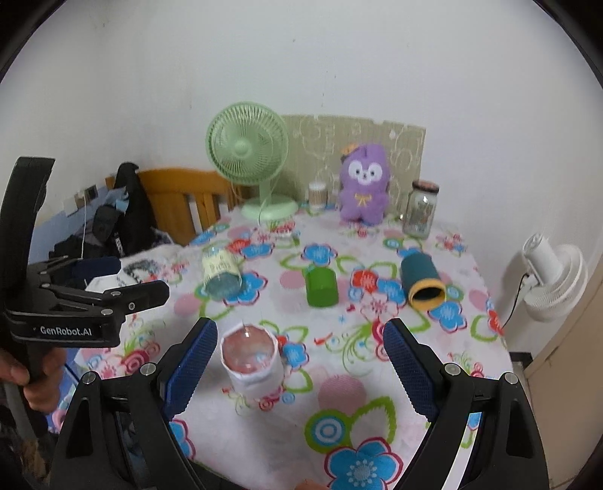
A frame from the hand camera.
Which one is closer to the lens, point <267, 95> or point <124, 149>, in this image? The nearer one is point <267, 95>.
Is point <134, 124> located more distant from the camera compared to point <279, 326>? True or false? true
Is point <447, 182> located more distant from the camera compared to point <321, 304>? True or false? true
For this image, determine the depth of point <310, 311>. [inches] Approximately 14.2 inches.
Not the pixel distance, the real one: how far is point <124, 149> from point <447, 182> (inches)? Looks like 55.5 inches.
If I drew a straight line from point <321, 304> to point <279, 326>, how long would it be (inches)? roughly 2.9 inches
